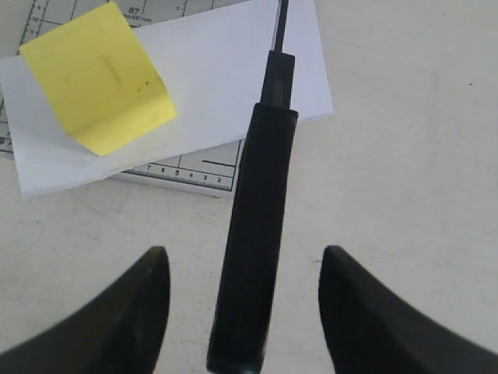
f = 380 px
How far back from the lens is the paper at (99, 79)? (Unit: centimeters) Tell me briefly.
Somewhere near 21.6cm.
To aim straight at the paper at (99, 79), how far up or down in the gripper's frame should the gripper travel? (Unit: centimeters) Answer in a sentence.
You need 4.4cm up.
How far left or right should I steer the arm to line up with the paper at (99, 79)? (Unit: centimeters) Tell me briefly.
Probably 8.1cm left.
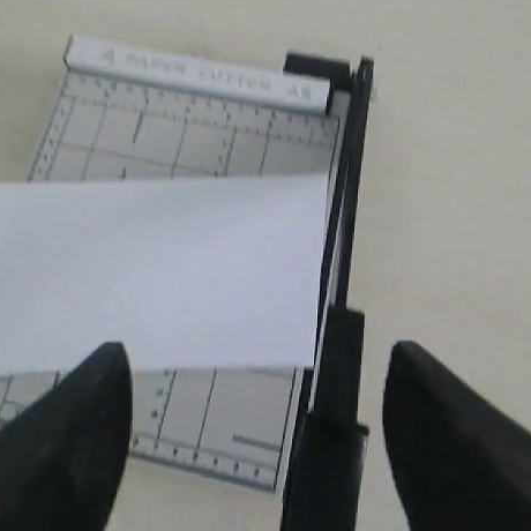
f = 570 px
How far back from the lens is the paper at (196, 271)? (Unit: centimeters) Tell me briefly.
Somewhere near 30.6cm.
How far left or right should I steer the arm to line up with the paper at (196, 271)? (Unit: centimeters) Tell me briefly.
Probably 3.3cm left.
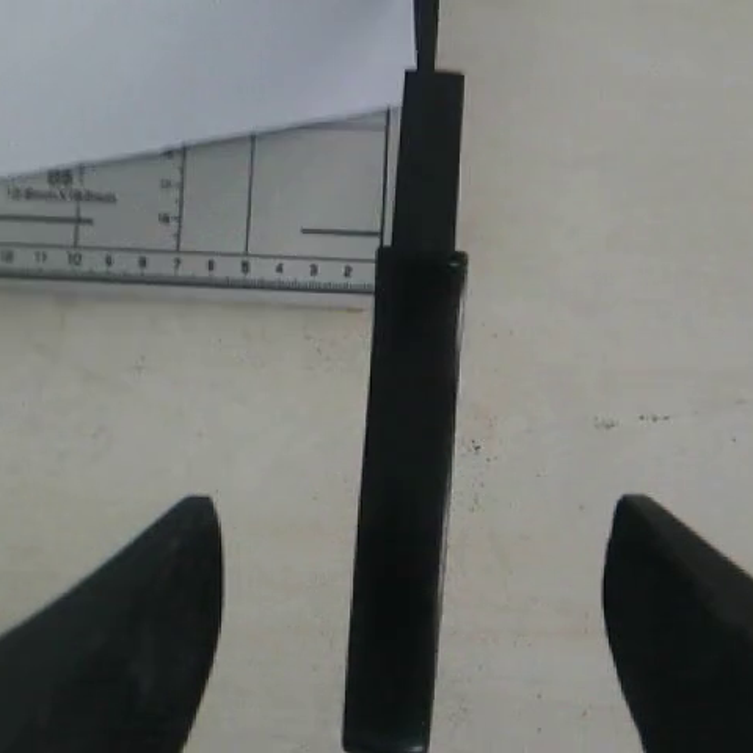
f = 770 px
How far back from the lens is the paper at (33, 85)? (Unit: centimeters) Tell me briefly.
Somewhere near 22.7cm.
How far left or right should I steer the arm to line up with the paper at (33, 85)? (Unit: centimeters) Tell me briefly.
Probably 11.0cm left.
